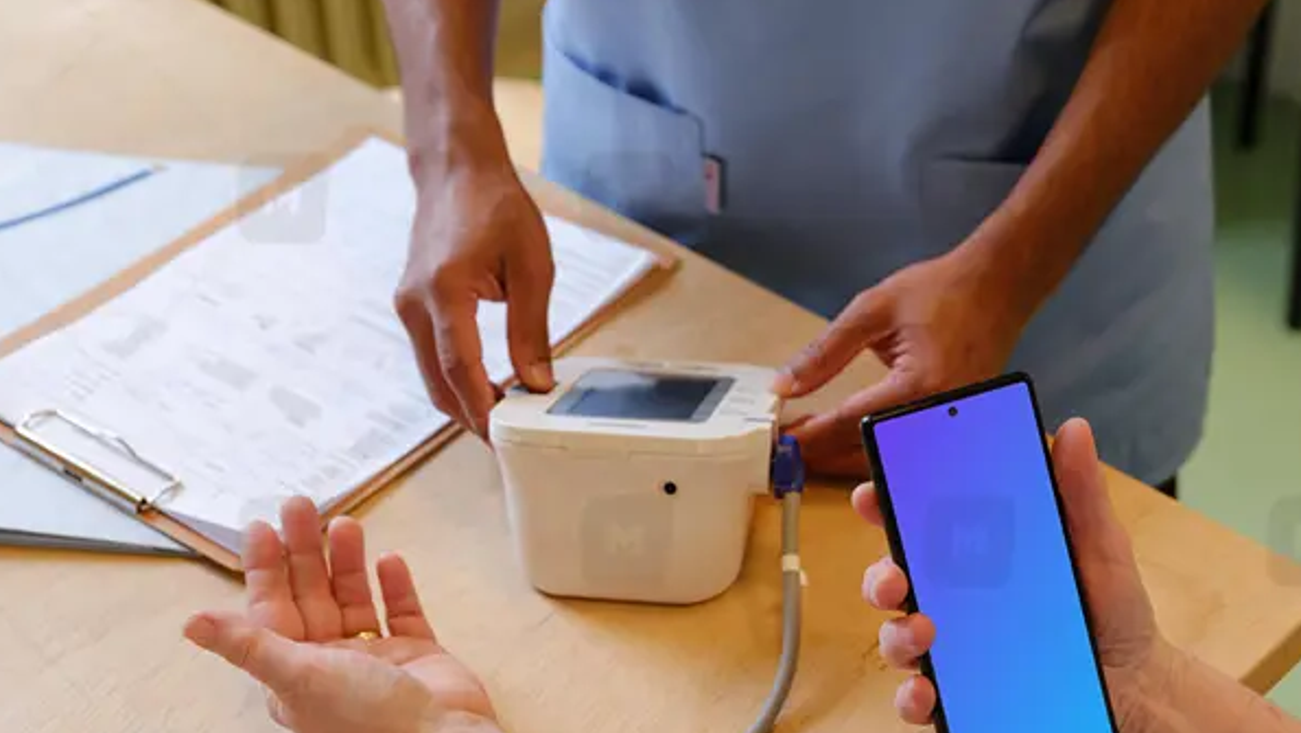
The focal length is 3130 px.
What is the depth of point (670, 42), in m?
1.499
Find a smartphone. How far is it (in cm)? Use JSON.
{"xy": [993, 589], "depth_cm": 121.6}
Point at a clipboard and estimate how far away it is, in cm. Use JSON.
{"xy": [162, 482], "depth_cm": 132.8}
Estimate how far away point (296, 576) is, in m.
1.262
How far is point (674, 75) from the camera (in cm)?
151.0
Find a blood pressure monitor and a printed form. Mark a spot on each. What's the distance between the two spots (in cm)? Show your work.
Blood pressure monitor: pixel (635, 475), depth ≈ 125.8 cm
Printed form: pixel (265, 351), depth ≈ 139.8 cm
Offset in the image plane ≈ 18.5 cm
Depth offset = 139.8 - 125.8 = 14.0 cm
Straight-line distance = sqrt(offset in the image plane^2 + depth offset^2) = sqrt(18.5^2 + 14.0^2) = 23.2 cm
